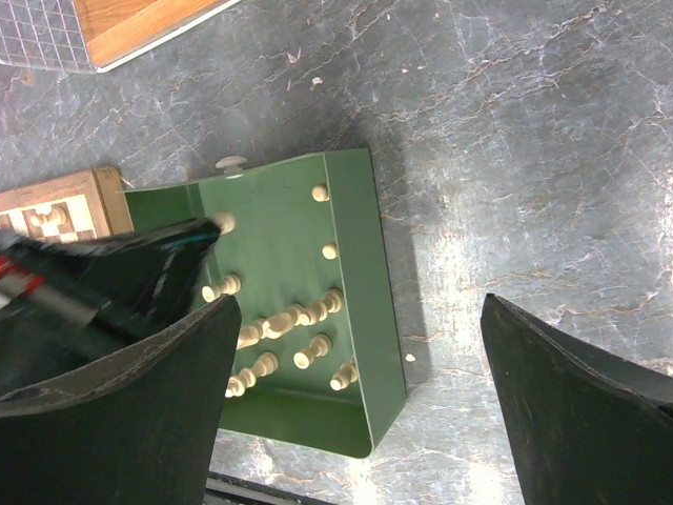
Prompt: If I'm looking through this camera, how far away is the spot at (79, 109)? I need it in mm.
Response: Around 452 millimetres.

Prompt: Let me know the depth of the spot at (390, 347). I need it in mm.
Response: Around 313 millimetres.

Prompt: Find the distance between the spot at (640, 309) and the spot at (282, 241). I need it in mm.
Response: Around 245 millimetres.

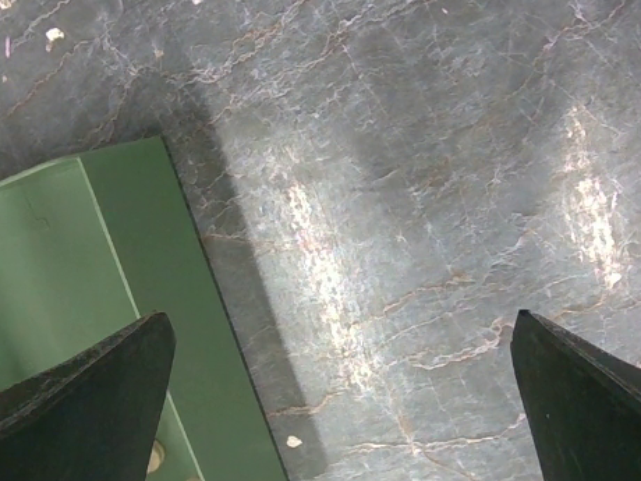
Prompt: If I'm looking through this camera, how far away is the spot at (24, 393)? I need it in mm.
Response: Around 95 millimetres.

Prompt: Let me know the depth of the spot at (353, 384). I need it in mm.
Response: Around 263 millimetres.

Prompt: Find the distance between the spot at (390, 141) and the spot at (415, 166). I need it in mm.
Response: Around 14 millimetres.

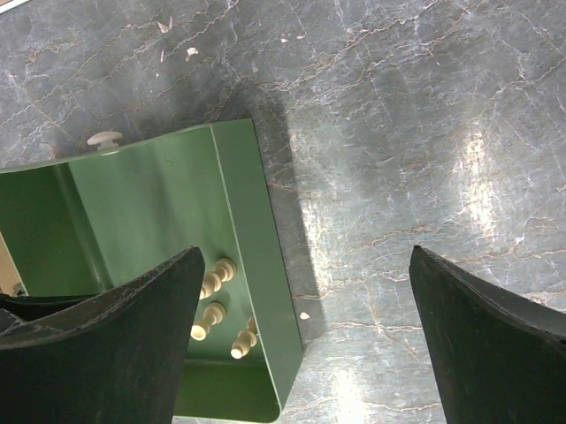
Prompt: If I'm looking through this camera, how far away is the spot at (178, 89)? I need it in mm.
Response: Around 269 millimetres.

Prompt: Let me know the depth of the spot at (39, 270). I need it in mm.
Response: Around 300 millimetres.

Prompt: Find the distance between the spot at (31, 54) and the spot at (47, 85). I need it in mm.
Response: Around 24 millimetres.

